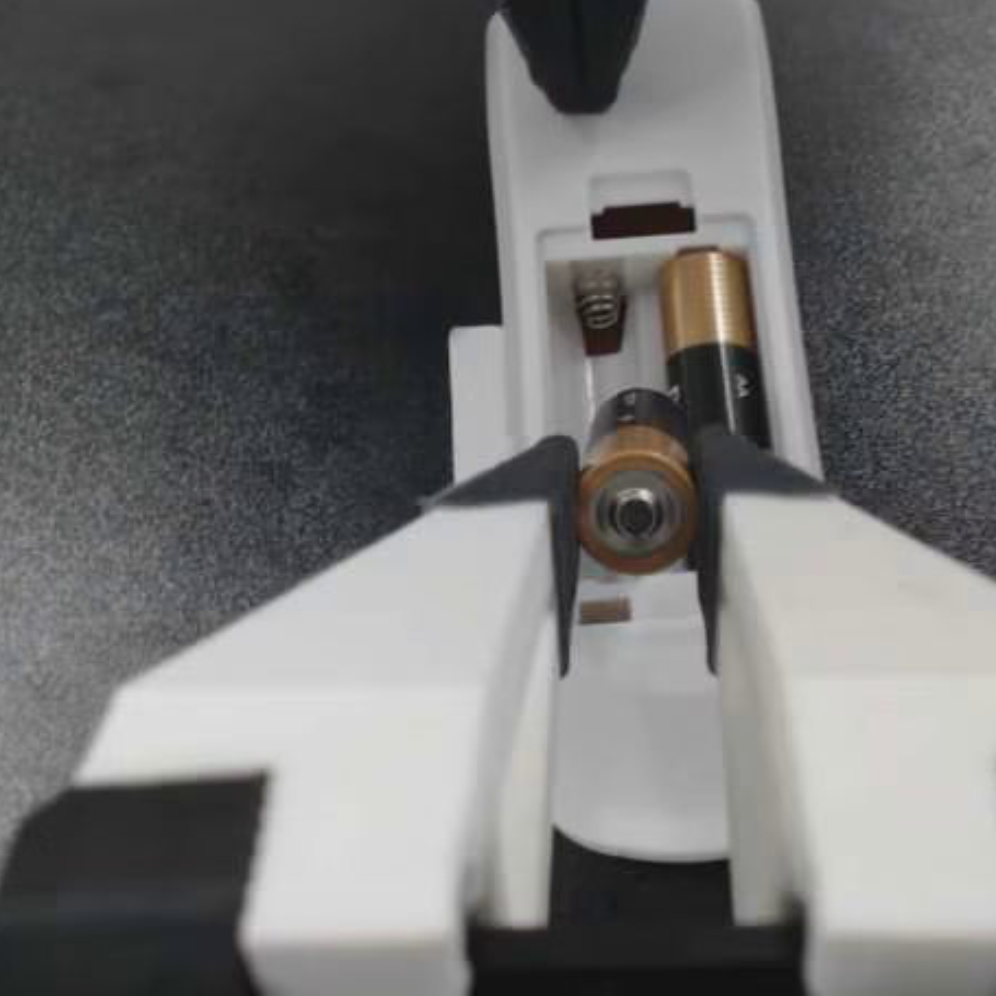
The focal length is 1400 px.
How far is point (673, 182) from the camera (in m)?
0.211
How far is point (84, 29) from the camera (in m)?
0.258
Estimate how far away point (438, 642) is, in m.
0.075
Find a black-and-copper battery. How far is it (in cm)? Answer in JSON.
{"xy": [708, 307], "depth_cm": 20.5}
